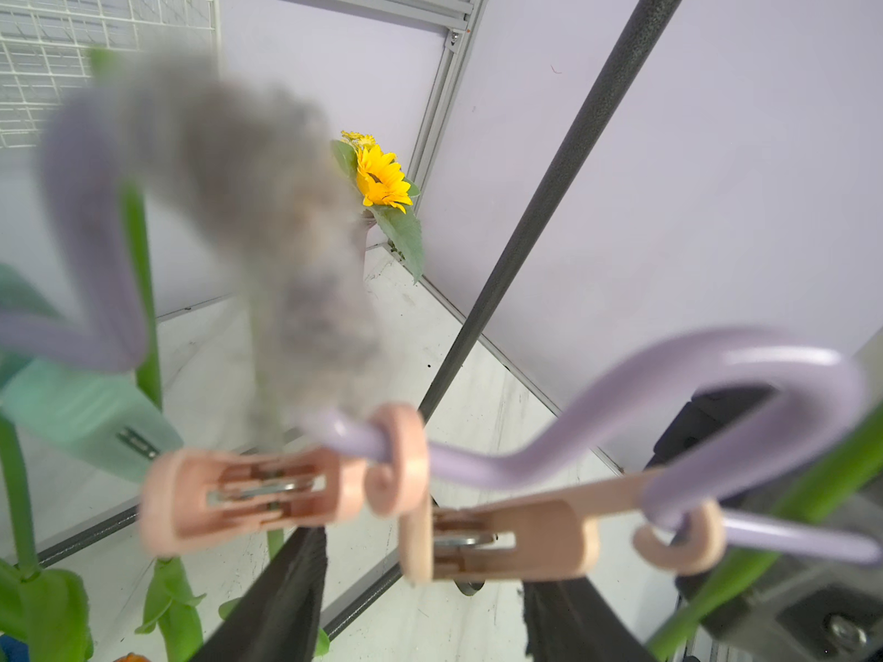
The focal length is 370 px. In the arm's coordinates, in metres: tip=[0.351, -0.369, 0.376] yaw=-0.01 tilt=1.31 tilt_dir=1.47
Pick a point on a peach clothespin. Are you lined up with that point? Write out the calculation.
Peach clothespin: pixel (551, 520)
Going straight down, the gripper lands at: (427, 536)
Offset right in the picture ~ 0.014 m
Offset up in the picture ~ -0.007 m (measured parallel to the ground, though from here the point appears above the landing spot)
Picture right, in the arm's axes = (cos(yaw), sin(yaw)) = (cos(-0.01), sin(-0.01)) = (1.000, -0.010)
Picture up, in the arm's axes = (-sin(yaw), cos(yaw)) = (0.010, 1.000)
Move = offset right * picture right + offset up * picture up = 0.014 * (1.000, -0.010) + (-0.007) * (0.010, 1.000) = (0.014, -0.007) m
Goal = tip + move = (0.351, -0.369) + (0.014, -0.007) = (0.365, -0.376) m
Length of the move = sqrt(0.014**2 + (-0.007)**2) = 0.016 m
Lined up (within 0.02 m)? 0.016 < 0.02, so yes
